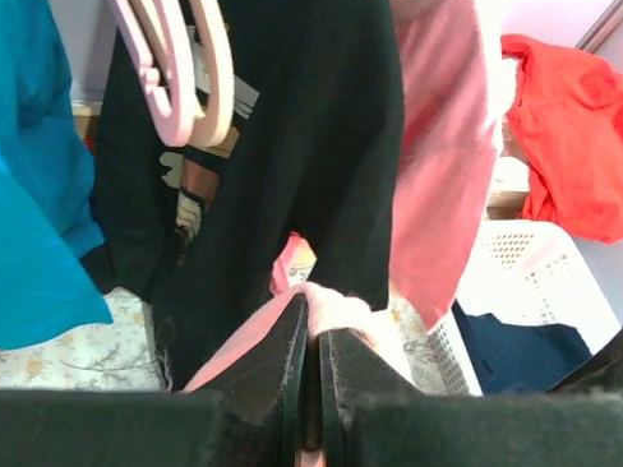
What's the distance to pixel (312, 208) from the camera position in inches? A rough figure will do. 14 inches
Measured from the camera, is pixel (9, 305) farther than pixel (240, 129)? No
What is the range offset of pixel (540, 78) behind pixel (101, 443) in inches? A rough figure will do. 30 inches
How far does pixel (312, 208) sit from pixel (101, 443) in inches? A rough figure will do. 13 inches
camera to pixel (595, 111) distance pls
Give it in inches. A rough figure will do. 32 inches
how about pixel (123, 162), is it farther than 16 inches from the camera Yes
